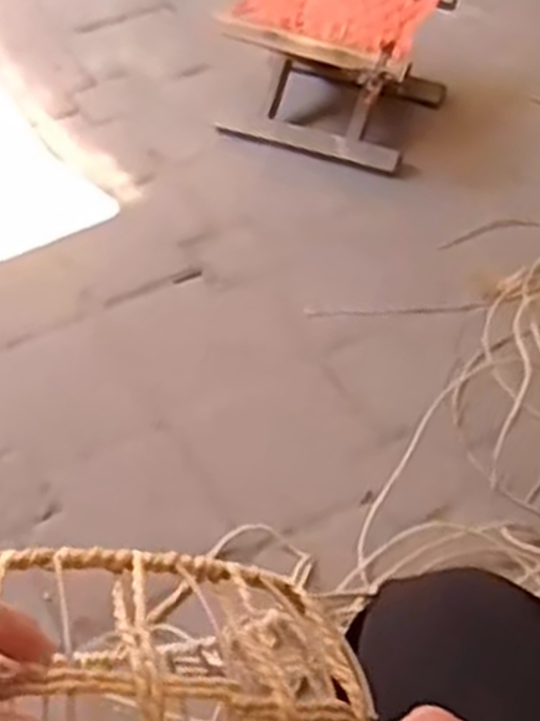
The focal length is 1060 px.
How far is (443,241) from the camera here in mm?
1459

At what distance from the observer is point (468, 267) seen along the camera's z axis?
1.422m

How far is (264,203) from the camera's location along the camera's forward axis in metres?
1.502

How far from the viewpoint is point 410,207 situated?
4.931 feet

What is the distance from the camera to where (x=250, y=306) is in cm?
138.4

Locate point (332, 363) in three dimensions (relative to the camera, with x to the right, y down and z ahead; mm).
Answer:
(76, 4, 1322)

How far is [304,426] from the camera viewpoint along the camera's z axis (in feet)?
4.080

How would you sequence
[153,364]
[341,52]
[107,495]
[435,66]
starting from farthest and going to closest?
[435,66] → [341,52] → [153,364] → [107,495]

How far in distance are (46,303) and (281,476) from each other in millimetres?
413

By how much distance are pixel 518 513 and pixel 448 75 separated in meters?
0.854

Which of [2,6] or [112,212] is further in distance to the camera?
[2,6]

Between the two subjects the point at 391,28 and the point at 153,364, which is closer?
the point at 153,364

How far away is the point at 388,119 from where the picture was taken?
63.38 inches

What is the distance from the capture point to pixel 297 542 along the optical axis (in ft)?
3.661

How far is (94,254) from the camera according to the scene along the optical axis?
4.723ft

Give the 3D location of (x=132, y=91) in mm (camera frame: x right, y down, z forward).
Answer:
(-220, -428, 1694)

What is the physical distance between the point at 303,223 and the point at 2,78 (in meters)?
0.607

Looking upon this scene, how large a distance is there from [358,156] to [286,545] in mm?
671

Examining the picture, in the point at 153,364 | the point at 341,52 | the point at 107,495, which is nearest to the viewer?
the point at 107,495

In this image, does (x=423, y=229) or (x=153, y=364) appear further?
(x=423, y=229)

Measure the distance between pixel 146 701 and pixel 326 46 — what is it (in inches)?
48.53

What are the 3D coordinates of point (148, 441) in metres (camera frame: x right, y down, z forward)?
(-0.139, 0.093, 1.214)

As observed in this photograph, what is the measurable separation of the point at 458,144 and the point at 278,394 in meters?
0.548
